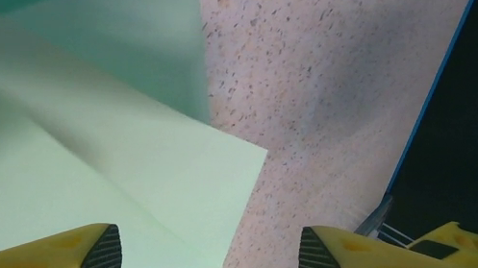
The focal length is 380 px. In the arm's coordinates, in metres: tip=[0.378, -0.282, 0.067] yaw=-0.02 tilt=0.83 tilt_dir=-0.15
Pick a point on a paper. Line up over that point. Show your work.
Paper: at (30, 174)
Spot straight below the gripper: (94, 150)
Error right in the image: about -0.020 m
Error up in the image: about 0.002 m
Image right, in the arm's axes = (cos(yaw), sin(yaw)) = (cos(-0.02), sin(-0.02)) = (1.000, -0.020)
Image up, in the arm's axes = (-sin(yaw), cos(yaw)) = (0.020, 1.000)
Move = error right * image right + error up * image up = -0.020 * (1.000, -0.020) + 0.002 * (0.020, 1.000) = (-0.020, 0.002) m
Goal = tip + move = (0.378, -0.282) + (-0.020, 0.002) = (0.358, -0.280) m
Length of the move = sqrt((-0.020)^2 + 0.002^2) = 0.02010 m
Already lined up (within 0.02 m)? 0.02010 >= 0.02, so no
